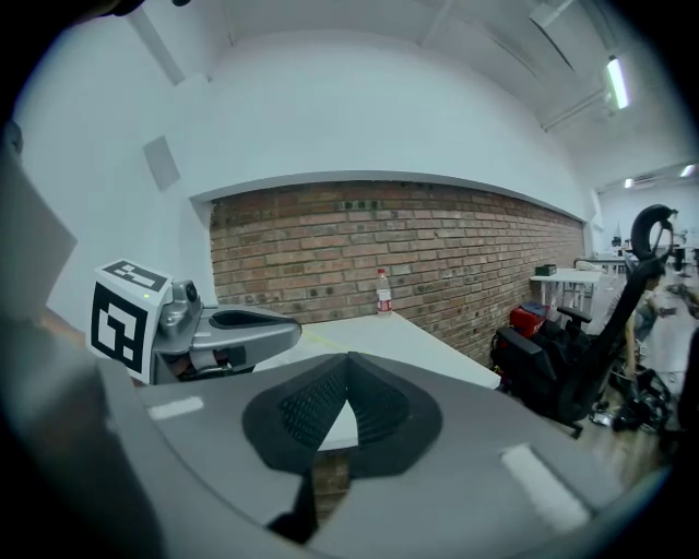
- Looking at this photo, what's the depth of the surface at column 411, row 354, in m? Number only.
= 0.411
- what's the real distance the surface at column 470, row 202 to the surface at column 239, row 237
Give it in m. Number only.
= 1.350
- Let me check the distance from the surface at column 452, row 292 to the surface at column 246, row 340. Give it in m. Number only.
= 1.006
